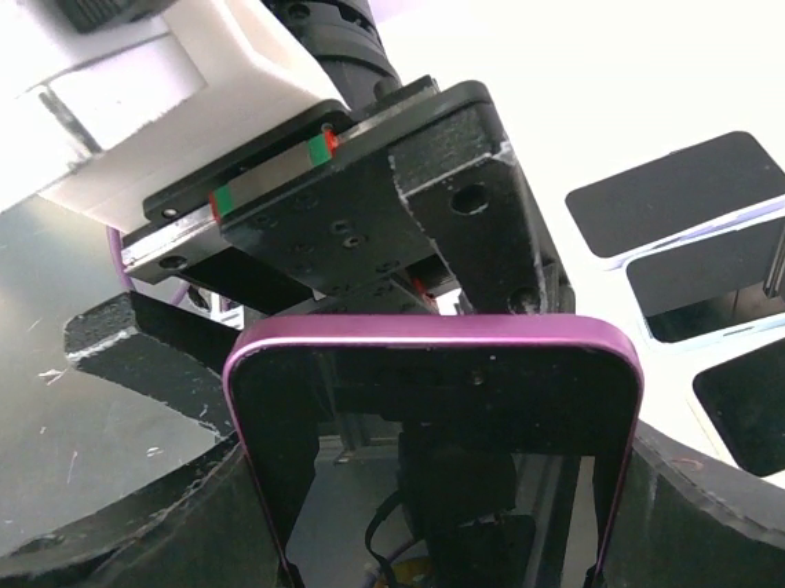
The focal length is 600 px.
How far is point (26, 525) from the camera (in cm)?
43.0
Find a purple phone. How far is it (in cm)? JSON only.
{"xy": [422, 420], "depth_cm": 10.7}
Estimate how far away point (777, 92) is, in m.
0.46
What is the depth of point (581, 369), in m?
0.10
